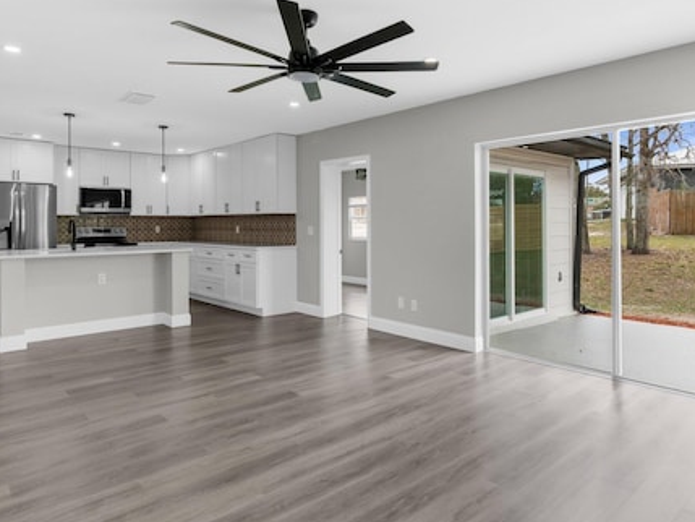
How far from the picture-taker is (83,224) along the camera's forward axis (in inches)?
333

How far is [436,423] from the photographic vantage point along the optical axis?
3248mm

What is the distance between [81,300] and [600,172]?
561cm

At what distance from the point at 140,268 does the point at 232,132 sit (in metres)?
2.18

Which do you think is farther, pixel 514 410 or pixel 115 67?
pixel 115 67

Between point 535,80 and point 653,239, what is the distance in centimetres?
169

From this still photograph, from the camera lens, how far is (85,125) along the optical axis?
6.41m

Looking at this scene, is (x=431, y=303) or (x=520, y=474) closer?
(x=520, y=474)

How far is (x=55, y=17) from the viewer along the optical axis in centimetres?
314

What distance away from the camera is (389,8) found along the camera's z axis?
295cm

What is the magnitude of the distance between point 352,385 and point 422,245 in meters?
1.97

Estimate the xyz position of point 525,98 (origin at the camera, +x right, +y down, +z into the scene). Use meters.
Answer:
(1.63, -1.49, 4.39)

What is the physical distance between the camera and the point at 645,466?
8.63ft

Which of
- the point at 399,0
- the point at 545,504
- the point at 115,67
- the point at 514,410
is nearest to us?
the point at 545,504

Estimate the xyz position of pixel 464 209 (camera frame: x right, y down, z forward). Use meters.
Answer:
(1.19, -0.52, 4.98)

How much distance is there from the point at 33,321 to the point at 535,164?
221 inches

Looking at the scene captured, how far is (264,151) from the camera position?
282 inches

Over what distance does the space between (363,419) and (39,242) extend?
636 cm

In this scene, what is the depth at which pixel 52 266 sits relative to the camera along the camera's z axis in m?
5.62

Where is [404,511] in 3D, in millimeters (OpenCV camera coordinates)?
(259, 1115, 2293)

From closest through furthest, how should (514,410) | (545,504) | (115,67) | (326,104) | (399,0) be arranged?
(545,504) < (399,0) < (514,410) < (115,67) < (326,104)

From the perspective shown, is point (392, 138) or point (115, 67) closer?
point (115, 67)

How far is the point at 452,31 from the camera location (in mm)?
3276
